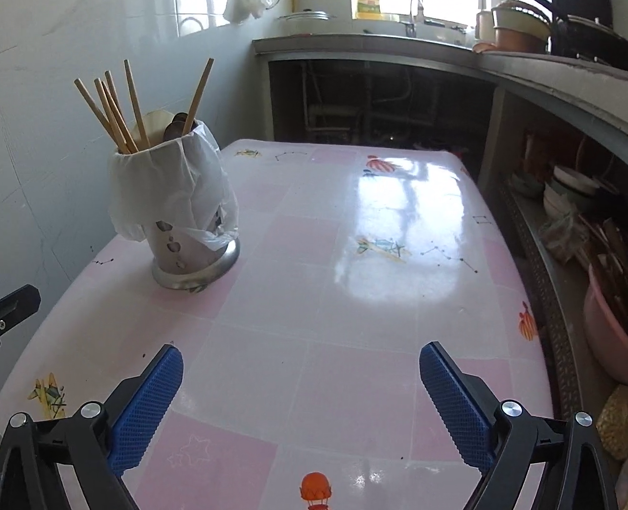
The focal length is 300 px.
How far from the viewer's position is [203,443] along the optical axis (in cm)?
18.2

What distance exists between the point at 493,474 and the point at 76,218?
767 mm

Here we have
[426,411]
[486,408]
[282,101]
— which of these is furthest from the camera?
[282,101]

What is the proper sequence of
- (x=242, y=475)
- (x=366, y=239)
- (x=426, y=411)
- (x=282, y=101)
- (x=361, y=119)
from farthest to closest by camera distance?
(x=361, y=119), (x=282, y=101), (x=366, y=239), (x=426, y=411), (x=242, y=475)

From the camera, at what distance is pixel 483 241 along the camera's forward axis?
36.5 cm

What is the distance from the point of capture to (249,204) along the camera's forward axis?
451 mm

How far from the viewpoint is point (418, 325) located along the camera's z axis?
0.879 ft

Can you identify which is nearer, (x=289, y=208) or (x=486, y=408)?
(x=486, y=408)

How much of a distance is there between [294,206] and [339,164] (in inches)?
7.29

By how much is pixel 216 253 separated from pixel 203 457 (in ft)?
0.724

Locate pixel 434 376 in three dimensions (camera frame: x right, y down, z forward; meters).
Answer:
(0.045, 0.044, 0.095)

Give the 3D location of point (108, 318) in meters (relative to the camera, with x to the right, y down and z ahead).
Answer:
(-0.238, 0.072, 0.275)

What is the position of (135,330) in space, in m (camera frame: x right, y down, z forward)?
(-0.191, 0.079, 0.267)

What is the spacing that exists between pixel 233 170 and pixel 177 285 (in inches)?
12.78

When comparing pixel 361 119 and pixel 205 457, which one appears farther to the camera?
pixel 361 119

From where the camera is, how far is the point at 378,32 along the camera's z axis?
127.5cm

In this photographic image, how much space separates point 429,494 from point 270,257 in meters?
0.299

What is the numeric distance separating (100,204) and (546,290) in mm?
1034

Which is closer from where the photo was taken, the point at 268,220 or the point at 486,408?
the point at 486,408

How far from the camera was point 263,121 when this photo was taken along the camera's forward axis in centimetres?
130.3

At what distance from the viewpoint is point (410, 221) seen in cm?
40.6

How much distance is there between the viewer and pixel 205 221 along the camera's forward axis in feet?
0.908

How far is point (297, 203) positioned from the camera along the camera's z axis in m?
0.450
